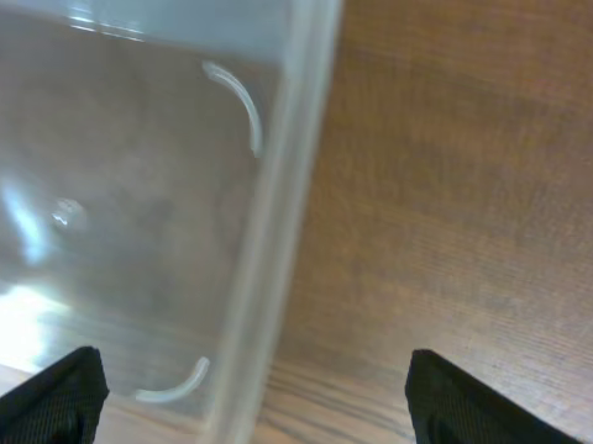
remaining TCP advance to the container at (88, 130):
0.100 m
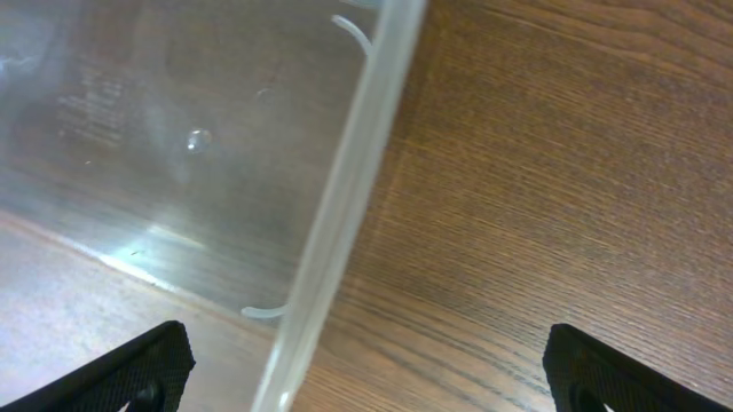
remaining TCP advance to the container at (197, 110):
0.111 m
